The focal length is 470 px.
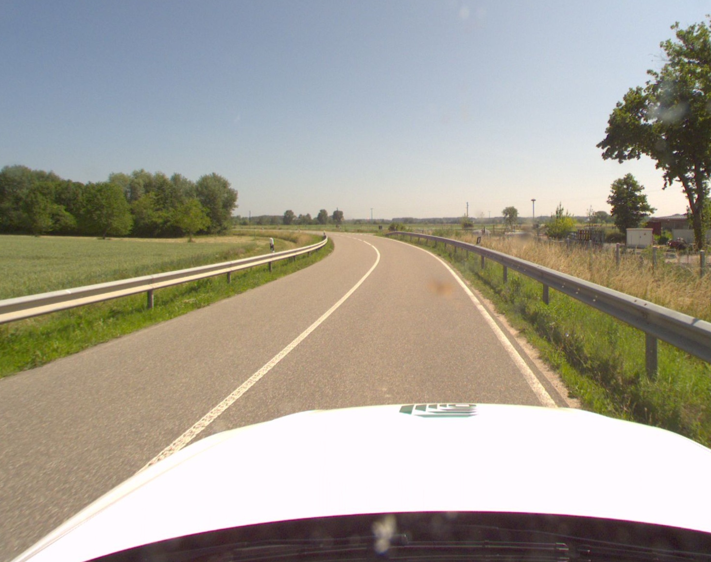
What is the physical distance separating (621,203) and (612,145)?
84.0 feet

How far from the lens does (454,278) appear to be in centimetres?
1345

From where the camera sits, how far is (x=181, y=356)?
6591mm

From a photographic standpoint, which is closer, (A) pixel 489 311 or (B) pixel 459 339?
(B) pixel 459 339

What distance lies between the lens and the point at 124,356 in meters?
6.85

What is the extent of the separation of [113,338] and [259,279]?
281 inches

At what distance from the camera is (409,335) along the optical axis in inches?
269

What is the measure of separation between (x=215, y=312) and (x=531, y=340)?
6.48 metres

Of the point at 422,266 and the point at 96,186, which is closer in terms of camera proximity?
the point at 422,266

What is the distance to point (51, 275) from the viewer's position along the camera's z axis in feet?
66.8

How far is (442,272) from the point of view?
1543 centimetres

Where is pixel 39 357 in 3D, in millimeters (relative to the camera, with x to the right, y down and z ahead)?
(-3936, 904, 6930)

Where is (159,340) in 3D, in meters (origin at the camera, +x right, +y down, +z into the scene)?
(-2.82, 0.82, 7.73)

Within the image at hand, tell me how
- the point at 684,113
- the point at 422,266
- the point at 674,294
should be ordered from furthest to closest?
the point at 684,113 → the point at 422,266 → the point at 674,294

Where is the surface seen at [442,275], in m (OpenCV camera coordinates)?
(2.78, -0.17, 14.46)

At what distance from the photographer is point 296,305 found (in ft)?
33.9

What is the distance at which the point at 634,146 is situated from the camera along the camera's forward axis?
37250 millimetres

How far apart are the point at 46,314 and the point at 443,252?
65.7 ft

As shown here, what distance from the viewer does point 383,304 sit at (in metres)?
9.63

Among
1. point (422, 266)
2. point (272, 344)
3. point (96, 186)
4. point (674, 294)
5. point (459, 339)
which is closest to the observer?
point (459, 339)

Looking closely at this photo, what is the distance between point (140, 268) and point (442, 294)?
18962mm

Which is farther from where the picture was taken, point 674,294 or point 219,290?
point 219,290

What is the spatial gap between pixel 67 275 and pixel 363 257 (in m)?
12.8
